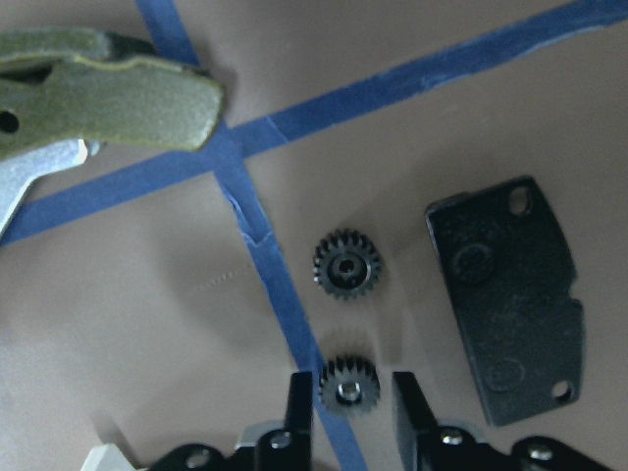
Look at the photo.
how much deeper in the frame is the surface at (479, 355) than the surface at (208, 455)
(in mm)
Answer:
52 millimeters
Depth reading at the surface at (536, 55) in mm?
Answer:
136 millimeters
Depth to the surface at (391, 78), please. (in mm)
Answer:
137 millimeters
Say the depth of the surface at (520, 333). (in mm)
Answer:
155 millimeters
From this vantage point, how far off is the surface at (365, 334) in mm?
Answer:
165 millimeters
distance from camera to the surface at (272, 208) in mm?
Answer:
149 millimeters
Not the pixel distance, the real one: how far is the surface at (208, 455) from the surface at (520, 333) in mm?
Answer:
108 millimeters
